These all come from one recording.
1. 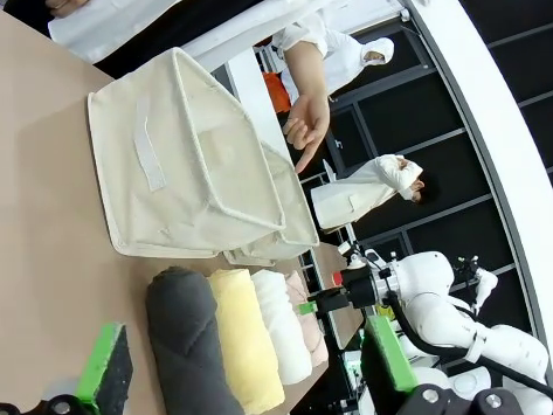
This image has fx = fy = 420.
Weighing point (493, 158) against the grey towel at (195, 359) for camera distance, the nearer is the grey towel at (195, 359).
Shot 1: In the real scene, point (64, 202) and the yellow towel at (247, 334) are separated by 12.2 inches, point to point.
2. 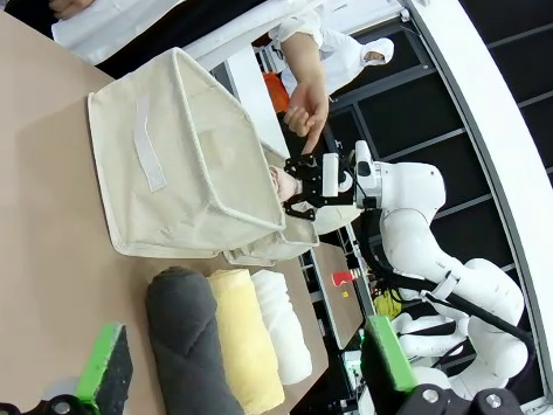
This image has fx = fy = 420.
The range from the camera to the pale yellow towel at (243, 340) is 22.5 inches.
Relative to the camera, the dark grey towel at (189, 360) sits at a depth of 16.6 inches.
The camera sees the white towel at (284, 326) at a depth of 28.8 inches.
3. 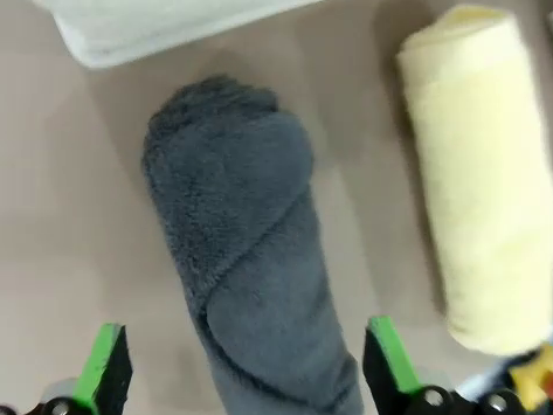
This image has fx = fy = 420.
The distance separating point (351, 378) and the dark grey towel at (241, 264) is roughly 3.8 inches.
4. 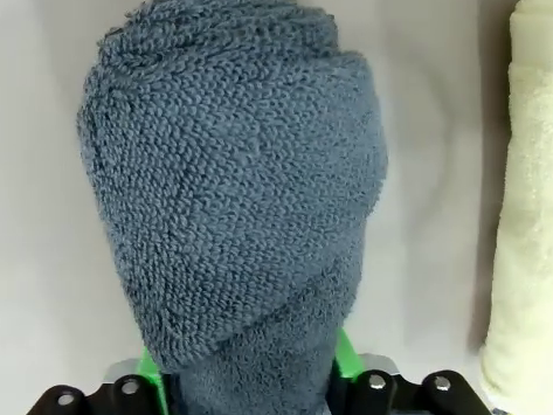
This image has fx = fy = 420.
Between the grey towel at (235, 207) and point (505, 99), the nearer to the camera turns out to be the grey towel at (235, 207).
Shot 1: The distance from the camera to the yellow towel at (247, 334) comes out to 22.7 inches.
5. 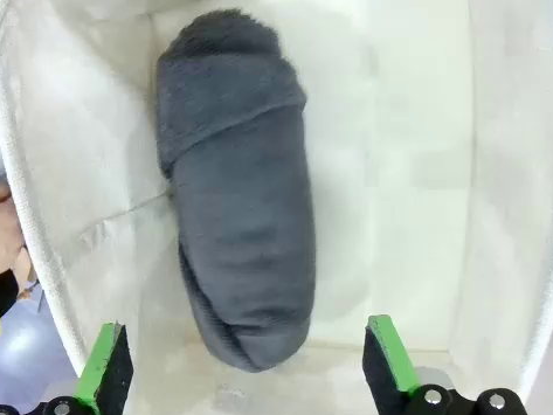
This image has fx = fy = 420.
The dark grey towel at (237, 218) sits 8.5 inches from the camera.
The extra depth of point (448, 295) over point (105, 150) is 2.6 inches.
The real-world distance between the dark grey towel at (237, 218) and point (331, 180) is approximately 3.2 inches.
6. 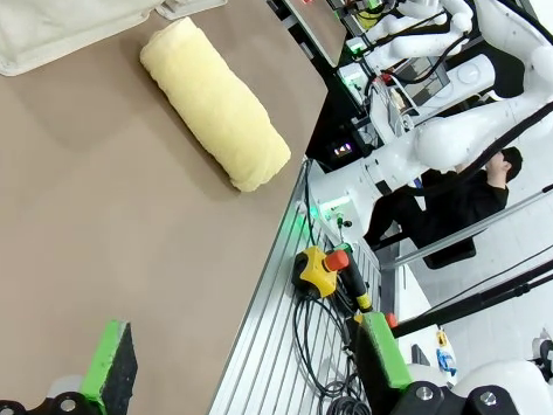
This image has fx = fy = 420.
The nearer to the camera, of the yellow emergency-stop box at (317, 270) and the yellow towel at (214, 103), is the yellow towel.
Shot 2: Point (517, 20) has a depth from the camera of 145.4 inches.
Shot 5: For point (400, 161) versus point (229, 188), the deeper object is point (400, 161).
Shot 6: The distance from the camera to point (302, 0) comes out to 83.8 inches.
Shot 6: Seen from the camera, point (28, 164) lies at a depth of 11.2 inches.
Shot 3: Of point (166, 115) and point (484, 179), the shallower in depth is point (166, 115).
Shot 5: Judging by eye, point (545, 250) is 5.2 inches from the camera.
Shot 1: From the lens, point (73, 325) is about 13.8 inches away.
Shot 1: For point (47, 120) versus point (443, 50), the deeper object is point (443, 50).
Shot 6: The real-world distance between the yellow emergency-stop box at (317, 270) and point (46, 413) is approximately 29.1 inches.
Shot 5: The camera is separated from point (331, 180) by 10.6 inches.
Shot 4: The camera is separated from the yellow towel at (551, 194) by 5.6 inches.
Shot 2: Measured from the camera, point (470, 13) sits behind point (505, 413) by 148.4 inches.
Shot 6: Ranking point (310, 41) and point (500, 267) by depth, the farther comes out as point (500, 267).
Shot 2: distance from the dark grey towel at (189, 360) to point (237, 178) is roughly 14.7 inches
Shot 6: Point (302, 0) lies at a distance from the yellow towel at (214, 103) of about 77.5 inches.
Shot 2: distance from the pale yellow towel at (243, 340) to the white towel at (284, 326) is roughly 6.9 inches
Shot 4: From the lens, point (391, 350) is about 8.4 inches away.
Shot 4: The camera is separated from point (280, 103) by 3.3 inches.
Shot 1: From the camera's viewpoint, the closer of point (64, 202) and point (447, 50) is point (64, 202).
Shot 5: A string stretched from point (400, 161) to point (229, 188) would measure 4.4 inches.
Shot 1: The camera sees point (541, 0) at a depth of 141.7 inches.
